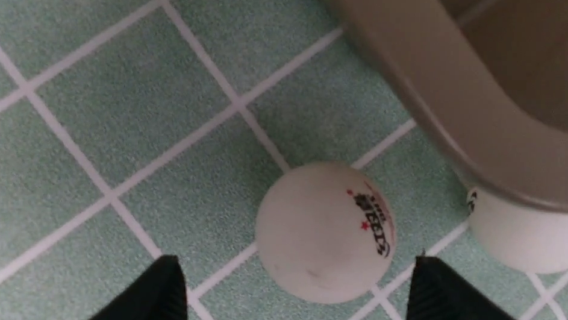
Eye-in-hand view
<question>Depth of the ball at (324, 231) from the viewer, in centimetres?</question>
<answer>approximately 13.9 cm</answer>
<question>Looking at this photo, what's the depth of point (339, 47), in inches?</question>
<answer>approximately 7.1 in</answer>
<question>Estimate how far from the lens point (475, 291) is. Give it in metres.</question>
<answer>approximately 0.098 m</answer>
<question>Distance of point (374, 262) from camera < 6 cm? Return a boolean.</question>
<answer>false</answer>
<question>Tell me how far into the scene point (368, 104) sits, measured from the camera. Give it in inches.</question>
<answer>approximately 7.1 in</answer>
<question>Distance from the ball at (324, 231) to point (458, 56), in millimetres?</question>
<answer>approximately 63 mm</answer>
